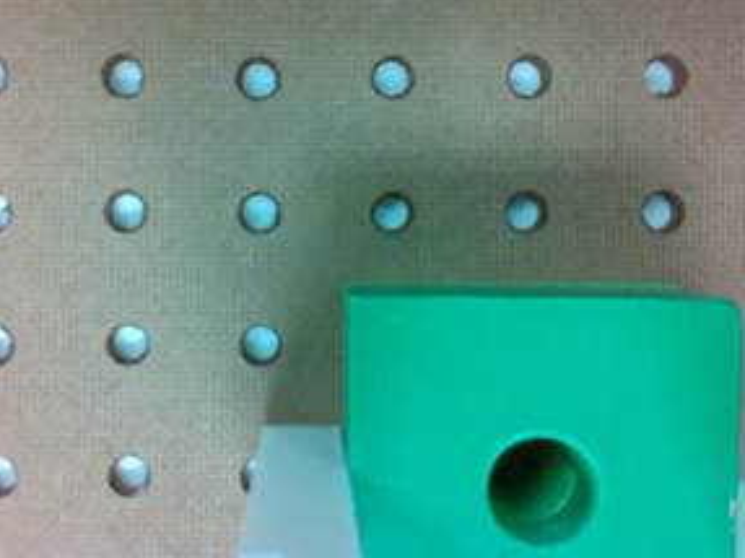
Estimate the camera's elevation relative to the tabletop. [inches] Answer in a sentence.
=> The camera is 6.0 inches above the tabletop.
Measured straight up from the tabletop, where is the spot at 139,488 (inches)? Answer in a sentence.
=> The spot at 139,488 is 0.0 inches above the tabletop.
